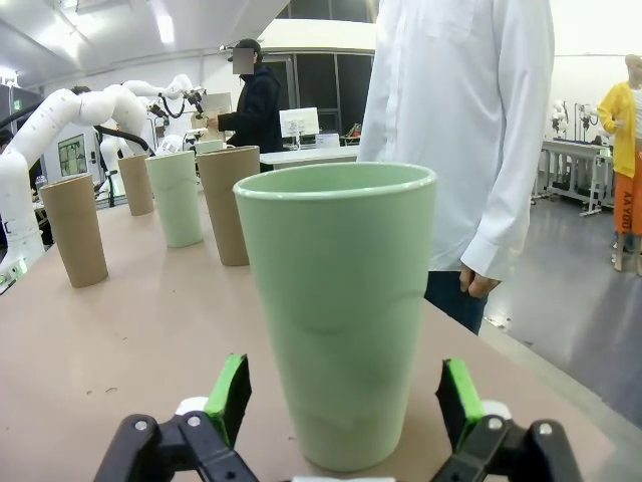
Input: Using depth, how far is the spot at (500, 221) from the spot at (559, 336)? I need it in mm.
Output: I'd say 1492 mm.
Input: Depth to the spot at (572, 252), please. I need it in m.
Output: Depth: 2.560 m.
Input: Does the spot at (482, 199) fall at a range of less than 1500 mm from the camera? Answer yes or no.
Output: yes
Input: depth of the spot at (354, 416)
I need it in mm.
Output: Roughly 156 mm.
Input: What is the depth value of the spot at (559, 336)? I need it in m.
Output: Estimated at 1.583 m.
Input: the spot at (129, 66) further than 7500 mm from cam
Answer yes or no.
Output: no
